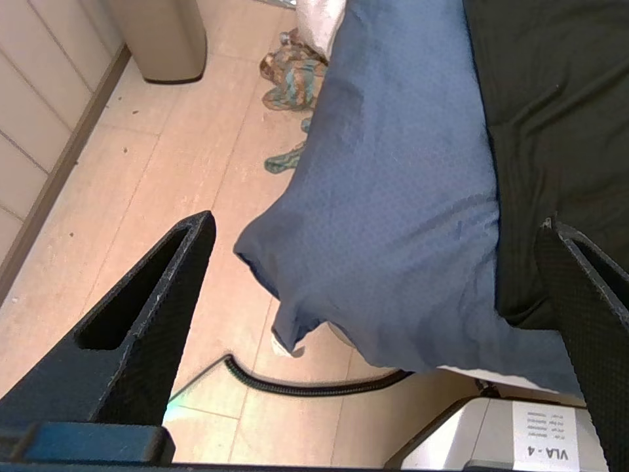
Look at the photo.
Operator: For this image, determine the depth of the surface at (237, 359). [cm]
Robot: 110.8 cm or so.
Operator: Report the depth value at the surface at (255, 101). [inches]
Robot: 55.1 in or so.
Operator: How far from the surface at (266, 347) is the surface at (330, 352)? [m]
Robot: Somewhere around 0.166 m.
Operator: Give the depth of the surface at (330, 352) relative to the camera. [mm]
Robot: Roughly 1109 mm from the viewpoint.
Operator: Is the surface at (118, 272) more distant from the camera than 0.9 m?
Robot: Yes
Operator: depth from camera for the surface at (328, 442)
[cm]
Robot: About 102.5 cm from the camera.
